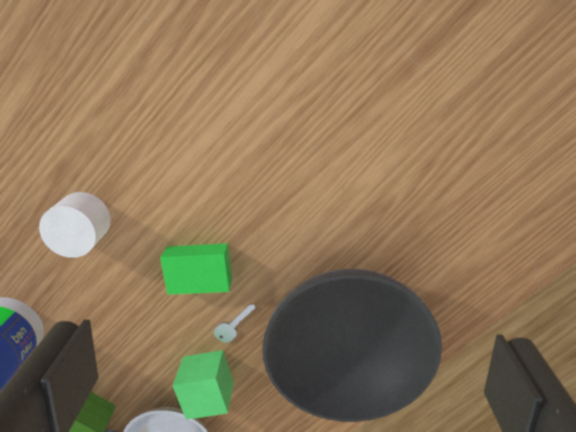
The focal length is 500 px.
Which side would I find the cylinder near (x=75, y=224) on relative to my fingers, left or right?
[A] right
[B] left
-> [B]
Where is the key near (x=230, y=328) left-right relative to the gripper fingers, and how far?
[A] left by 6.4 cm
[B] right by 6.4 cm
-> [A]
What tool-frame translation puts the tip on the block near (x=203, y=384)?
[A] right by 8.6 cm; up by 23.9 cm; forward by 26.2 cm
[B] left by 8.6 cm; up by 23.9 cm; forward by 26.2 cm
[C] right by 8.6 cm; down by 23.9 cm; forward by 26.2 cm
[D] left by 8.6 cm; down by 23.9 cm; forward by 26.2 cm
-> [D]
